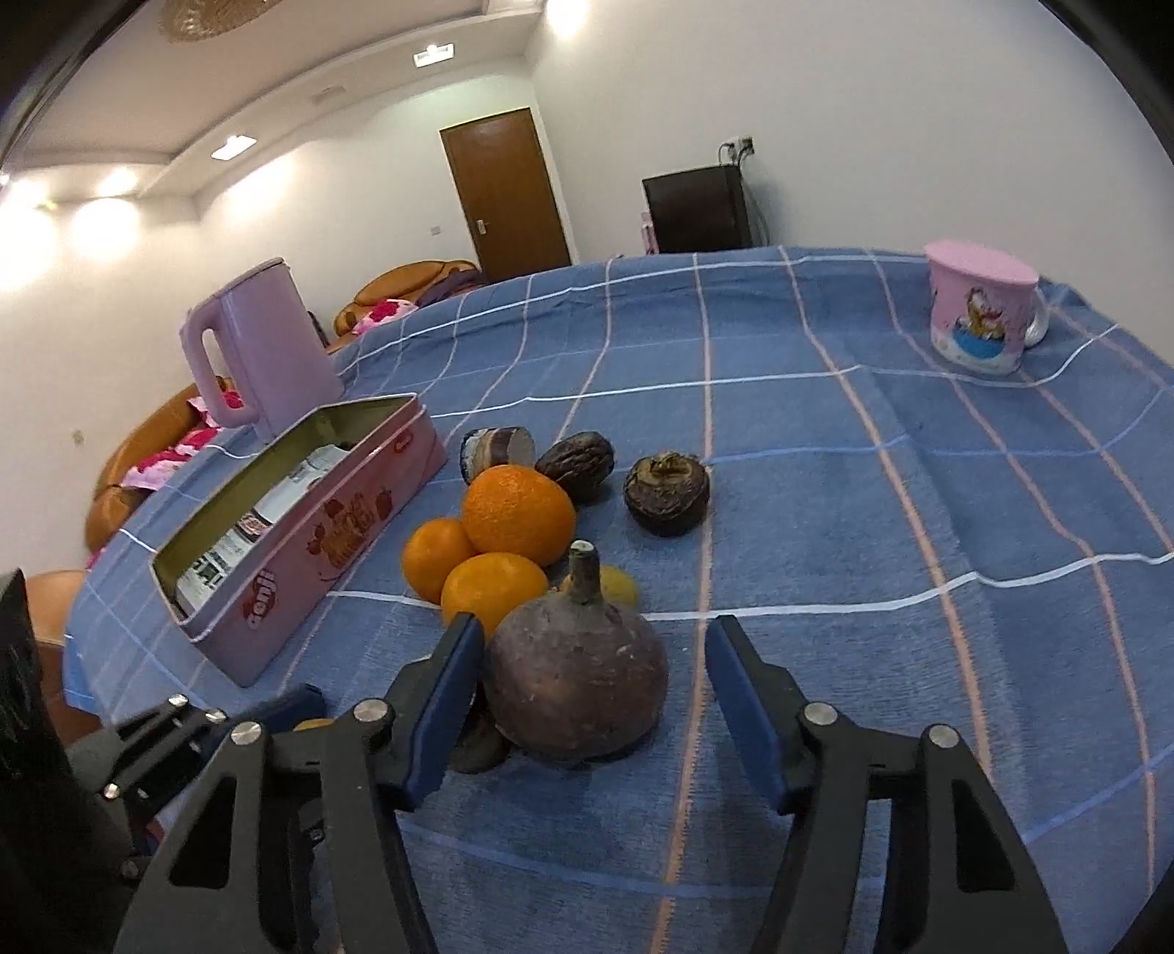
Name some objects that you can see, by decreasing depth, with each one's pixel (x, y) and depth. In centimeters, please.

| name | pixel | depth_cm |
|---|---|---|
| brown leather sofa | [408, 282] | 332.2 |
| brown wooden door | [497, 164] | 326.9 |
| black television | [703, 209] | 143.6 |
| pink plastic pitcher | [282, 372] | 43.1 |
| pink rectangular tin box | [393, 447] | 24.1 |
| dried brown mushroom | [581, 462] | 19.9 |
| dried brown mushroom | [667, 493] | 17.9 |
| orange fruit | [437, 546] | 17.0 |
| orange fruit | [513, 508] | 16.7 |
| yellow-green fruit | [617, 586] | 14.7 |
| orange fruit | [488, 586] | 14.3 |
| dried brown mushroom | [480, 747] | 11.1 |

